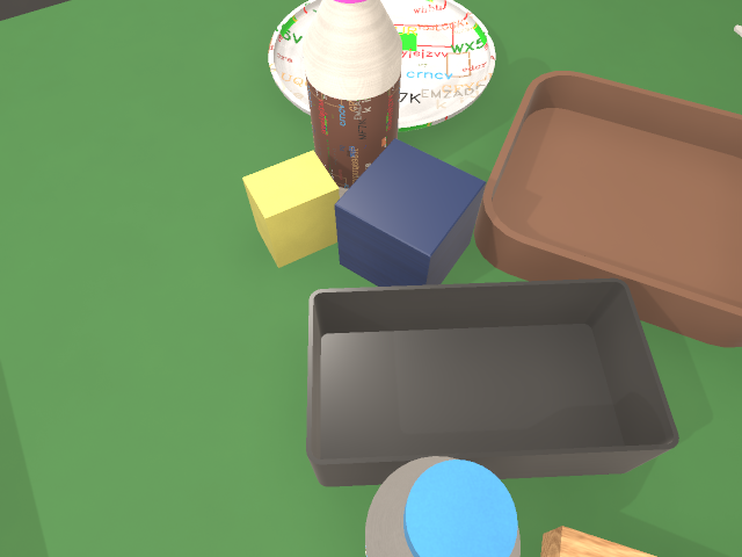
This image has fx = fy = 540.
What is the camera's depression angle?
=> about 59°
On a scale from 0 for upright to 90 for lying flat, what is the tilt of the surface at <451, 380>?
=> about 90°
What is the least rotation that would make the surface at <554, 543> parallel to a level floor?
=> about 90°
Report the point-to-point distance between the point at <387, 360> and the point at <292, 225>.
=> about 4 inches
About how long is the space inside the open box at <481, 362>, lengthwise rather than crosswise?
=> about 7 inches
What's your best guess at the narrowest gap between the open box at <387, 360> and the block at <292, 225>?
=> about 2 inches
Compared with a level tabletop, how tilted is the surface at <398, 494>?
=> about 65°
